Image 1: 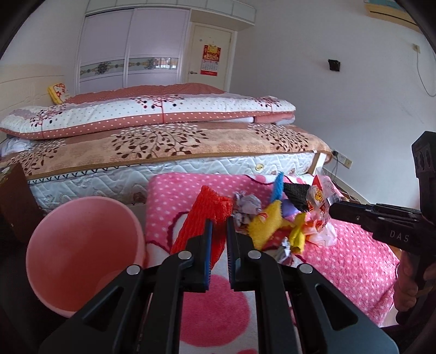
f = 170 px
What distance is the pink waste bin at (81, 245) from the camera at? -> 24.0 cm
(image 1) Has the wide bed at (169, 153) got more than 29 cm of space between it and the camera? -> Yep
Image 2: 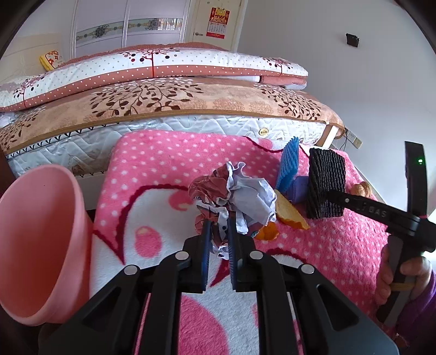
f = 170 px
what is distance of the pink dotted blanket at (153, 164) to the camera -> 22.0 cm
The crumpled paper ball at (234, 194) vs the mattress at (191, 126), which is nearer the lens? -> The crumpled paper ball
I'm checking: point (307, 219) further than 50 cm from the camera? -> Nope
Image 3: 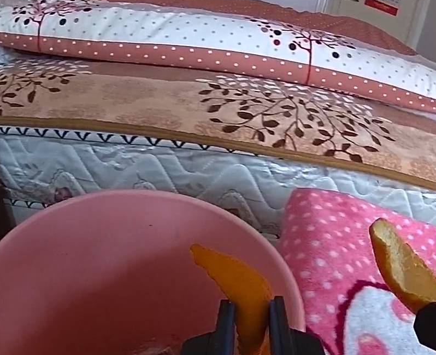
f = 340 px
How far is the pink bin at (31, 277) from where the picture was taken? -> 23.0 cm
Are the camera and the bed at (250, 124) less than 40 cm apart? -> Nope
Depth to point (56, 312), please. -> 25.1 cm
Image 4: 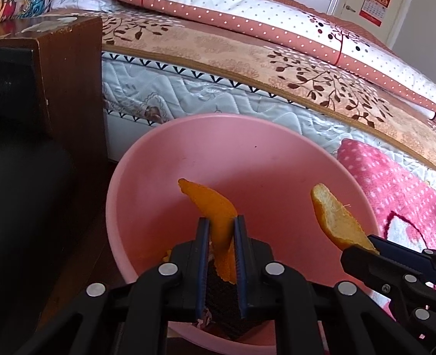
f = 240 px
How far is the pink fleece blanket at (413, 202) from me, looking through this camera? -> 26.7 cm
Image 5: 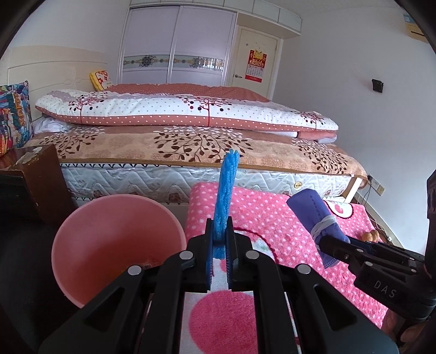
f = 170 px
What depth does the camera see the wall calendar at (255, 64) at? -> 279.9 cm
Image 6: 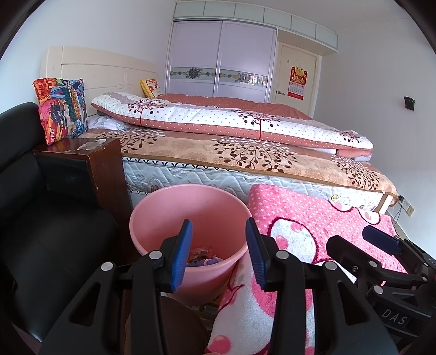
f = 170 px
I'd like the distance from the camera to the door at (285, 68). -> 268.7 cm
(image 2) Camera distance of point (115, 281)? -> 5.3 cm
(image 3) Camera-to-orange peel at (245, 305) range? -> 12.0 cm
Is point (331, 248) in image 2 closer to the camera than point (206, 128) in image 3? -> Yep
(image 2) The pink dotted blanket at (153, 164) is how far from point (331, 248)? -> 27.2 cm
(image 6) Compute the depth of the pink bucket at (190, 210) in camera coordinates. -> 39.6 cm
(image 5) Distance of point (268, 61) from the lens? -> 277.9 cm
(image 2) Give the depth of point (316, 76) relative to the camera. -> 144.3 cm
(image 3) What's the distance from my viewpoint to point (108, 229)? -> 28.4 cm
